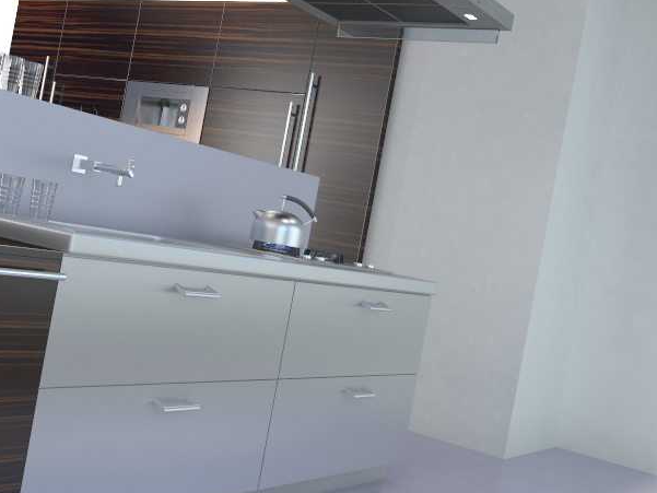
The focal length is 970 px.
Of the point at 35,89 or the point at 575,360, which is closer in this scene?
the point at 35,89

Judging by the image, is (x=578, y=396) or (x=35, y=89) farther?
(x=578, y=396)

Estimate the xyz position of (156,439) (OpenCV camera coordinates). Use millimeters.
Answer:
(-522, 589, 2929)

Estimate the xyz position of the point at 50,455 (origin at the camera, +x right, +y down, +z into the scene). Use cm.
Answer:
(-75, 56, 257)

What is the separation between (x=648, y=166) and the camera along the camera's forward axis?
5959 mm

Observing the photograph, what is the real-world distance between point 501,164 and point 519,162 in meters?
0.11

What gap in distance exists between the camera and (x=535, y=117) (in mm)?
5452

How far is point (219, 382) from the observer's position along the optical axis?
10.3ft

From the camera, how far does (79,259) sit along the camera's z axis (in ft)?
8.36

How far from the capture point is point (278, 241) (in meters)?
3.80

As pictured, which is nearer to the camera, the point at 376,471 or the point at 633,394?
the point at 376,471

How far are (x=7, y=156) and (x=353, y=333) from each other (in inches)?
58.5

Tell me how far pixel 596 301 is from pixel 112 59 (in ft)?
12.7

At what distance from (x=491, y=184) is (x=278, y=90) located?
1.62 m

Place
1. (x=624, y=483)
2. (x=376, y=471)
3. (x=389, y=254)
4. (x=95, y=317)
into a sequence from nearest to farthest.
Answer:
1. (x=95, y=317)
2. (x=376, y=471)
3. (x=624, y=483)
4. (x=389, y=254)

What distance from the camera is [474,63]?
18.6 ft

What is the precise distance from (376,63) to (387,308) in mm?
2450

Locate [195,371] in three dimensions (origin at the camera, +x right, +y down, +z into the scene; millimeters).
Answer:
(-420, 392, 3032)

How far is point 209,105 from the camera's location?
6625 mm

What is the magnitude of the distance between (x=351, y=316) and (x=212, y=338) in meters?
0.85

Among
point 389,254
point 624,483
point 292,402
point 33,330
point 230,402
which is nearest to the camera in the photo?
point 33,330

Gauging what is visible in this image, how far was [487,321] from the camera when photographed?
216 inches

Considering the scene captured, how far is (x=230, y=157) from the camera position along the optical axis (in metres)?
4.13
